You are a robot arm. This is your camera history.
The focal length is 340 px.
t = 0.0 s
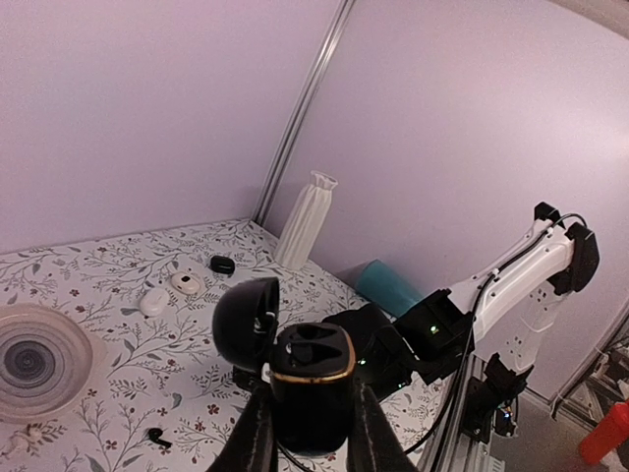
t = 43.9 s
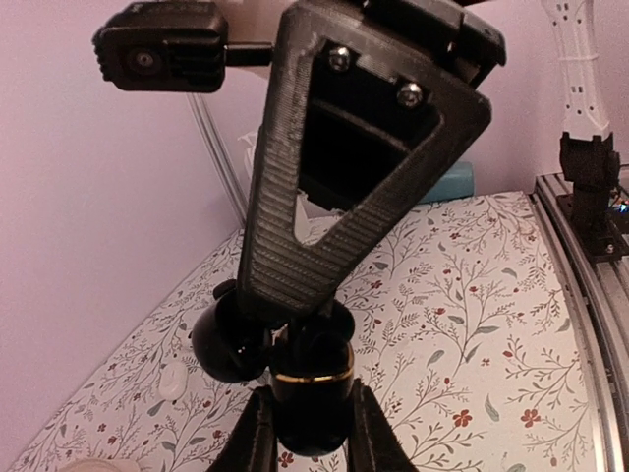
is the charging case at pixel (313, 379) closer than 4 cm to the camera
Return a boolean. false
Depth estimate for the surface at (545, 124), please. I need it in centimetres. 54.4 cm
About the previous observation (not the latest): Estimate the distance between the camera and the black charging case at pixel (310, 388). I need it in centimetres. 7.3 cm
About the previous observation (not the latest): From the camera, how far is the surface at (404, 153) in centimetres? 80.9 cm
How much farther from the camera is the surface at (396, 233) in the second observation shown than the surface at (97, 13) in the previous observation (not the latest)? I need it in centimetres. 21.9 cm
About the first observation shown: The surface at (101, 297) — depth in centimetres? 46.7 cm
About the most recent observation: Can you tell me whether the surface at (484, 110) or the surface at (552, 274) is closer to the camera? the surface at (484, 110)
